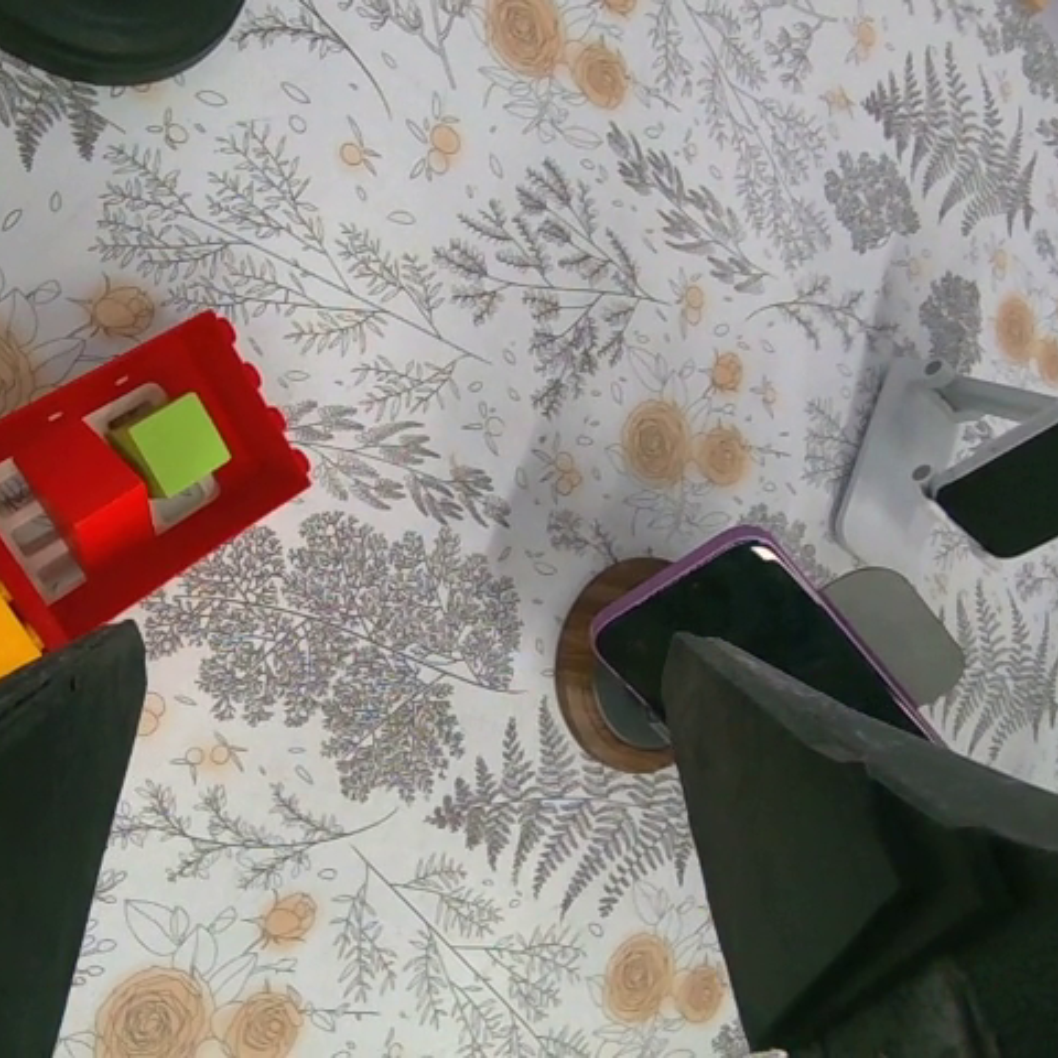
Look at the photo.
Which horizontal direction does the dark phone stand at 622,737 take toward the green block at 168,441 in this image, right or left?
a. left b. right
a

Which vertical direction in the frame gets the dark phone stand at 622,737 over to the green block at 168,441?
a. down b. up
b

